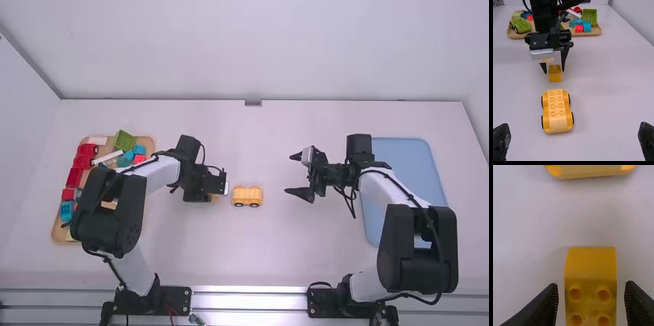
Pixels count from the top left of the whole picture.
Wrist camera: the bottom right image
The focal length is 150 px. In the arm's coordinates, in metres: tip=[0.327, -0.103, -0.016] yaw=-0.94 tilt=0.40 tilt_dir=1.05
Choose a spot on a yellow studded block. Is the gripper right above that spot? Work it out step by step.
Yellow studded block: pixel (591, 269)
Where the gripper would land: (591, 290)
Gap right in the image: about 0.000 m
Gap up in the image: about 0.016 m
Image right, in the arm's axes = (cos(yaw), sin(yaw)) = (cos(-0.94), sin(-0.94)) = (0.590, -0.808)
Image up, in the arm's axes = (-sin(yaw), cos(yaw)) = (0.808, 0.590)
Move = gap right * image right + gap up * image up = 0.000 * (0.590, -0.808) + 0.016 * (0.808, 0.590) = (0.013, 0.009) m
New position = tip + move = (0.327, -0.103) + (0.013, 0.009) = (0.340, -0.094) m
Length of the move = sqrt(0.013^2 + 0.009^2) = 0.016 m
Lined up (within 0.02 m)? 0.016 < 0.02, so yes
